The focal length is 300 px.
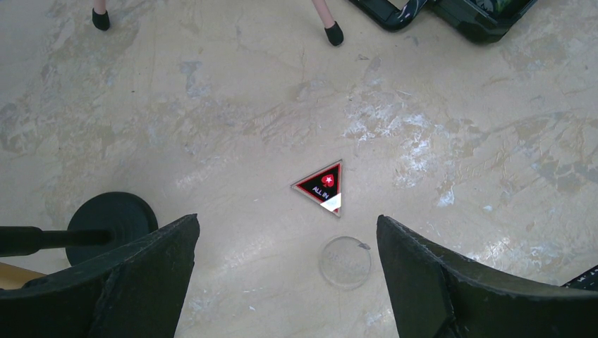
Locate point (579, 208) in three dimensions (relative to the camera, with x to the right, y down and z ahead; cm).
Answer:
(31.5, 4.2, 34.2)

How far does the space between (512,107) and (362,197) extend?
21.6 centimetres

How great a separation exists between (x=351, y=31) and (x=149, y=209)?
1.132 ft

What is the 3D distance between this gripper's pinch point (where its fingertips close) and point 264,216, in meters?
0.221

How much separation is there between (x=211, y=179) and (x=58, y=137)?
220mm

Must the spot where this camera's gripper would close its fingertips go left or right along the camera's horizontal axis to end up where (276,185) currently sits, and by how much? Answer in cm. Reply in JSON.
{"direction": "left", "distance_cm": 2.5}

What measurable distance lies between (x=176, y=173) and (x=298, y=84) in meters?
0.192

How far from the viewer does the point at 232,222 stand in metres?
0.365

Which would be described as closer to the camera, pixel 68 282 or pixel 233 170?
pixel 68 282

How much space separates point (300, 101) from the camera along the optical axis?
38.6 centimetres

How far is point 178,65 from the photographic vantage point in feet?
1.335

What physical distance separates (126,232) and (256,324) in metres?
0.186

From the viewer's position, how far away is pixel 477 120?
367mm

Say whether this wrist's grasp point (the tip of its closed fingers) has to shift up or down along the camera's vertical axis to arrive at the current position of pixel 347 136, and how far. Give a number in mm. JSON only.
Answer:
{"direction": "up", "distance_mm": 67}

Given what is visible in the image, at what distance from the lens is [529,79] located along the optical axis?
0.372m

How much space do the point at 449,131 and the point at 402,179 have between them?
85 millimetres

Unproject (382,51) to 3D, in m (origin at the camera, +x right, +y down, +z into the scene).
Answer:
(0.102, -0.156, 0.391)

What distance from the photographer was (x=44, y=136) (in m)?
0.401

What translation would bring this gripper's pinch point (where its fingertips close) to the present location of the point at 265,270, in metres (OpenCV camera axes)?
(-0.037, 0.090, 0.204)

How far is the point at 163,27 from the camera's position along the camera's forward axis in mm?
419

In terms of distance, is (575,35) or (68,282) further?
(575,35)

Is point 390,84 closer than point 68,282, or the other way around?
point 68,282

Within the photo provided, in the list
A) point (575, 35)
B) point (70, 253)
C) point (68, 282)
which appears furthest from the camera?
point (575, 35)

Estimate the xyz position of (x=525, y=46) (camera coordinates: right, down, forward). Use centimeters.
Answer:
(28.2, -15.9, 38.0)

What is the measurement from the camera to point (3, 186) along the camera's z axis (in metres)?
0.392

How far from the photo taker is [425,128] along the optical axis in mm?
370

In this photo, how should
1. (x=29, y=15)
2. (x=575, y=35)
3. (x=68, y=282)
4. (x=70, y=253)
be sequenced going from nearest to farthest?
(x=68, y=282) → (x=70, y=253) → (x=575, y=35) → (x=29, y=15)
